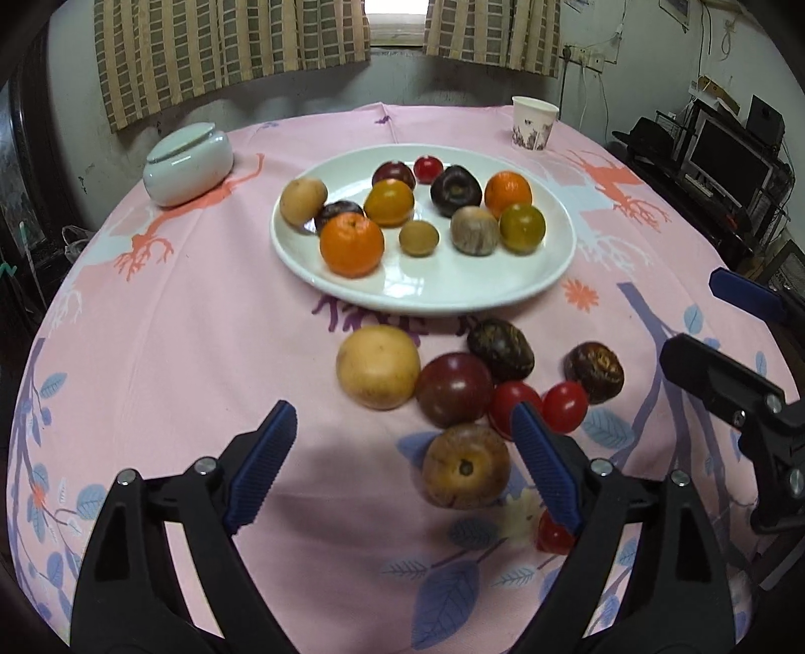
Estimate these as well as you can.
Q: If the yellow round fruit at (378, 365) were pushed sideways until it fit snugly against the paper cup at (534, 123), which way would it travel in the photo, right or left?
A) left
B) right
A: B
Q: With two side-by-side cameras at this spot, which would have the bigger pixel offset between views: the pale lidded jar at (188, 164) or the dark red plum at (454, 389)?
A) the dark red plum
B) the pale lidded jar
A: A
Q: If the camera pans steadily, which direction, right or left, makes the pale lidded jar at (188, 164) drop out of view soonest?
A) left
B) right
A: B
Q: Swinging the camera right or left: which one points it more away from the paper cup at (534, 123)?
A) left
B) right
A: A
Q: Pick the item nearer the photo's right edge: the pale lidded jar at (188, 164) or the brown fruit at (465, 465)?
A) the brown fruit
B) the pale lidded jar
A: A
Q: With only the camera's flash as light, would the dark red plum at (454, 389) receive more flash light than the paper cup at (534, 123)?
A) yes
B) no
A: A
